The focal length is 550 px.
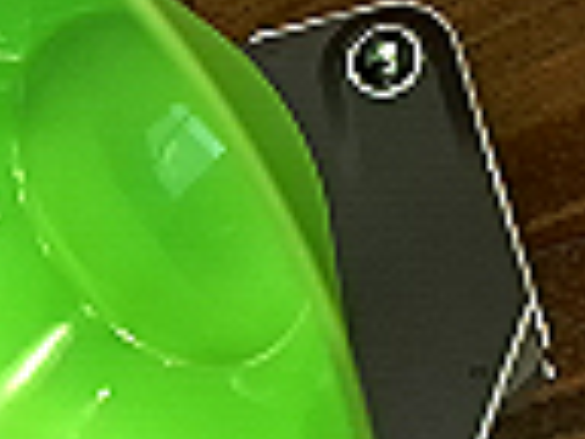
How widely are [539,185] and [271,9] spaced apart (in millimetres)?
291

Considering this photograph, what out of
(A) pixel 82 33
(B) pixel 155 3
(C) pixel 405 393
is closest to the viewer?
(B) pixel 155 3

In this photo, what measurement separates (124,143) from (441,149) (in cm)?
33.2

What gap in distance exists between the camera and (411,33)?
0.474 m

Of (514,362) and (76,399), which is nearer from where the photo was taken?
(76,399)

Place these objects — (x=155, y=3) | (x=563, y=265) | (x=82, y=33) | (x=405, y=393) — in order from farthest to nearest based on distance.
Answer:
(x=563, y=265) > (x=405, y=393) > (x=82, y=33) > (x=155, y=3)

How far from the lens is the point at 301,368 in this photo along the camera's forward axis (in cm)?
15.3

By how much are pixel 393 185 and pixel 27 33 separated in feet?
1.076

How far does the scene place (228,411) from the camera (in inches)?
6.67

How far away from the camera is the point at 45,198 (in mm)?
182

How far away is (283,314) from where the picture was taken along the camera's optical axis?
0.164m

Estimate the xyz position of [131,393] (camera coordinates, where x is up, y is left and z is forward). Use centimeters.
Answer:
(-6.0, 5.6, 18.3)

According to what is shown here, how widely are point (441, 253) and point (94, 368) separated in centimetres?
30.7

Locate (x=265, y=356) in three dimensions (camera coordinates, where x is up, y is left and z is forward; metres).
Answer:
(-0.042, 0.009, 0.169)

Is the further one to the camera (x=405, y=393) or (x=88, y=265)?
(x=405, y=393)

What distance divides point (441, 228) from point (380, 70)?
139mm

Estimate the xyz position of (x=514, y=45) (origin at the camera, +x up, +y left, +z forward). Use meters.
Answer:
(0.152, -0.192, 0.518)

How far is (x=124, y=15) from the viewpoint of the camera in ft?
0.493

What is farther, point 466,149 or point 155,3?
point 466,149

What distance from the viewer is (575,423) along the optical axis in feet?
2.228

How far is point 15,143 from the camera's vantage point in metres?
0.179

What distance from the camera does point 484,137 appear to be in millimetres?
465

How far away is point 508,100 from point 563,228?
14.3cm
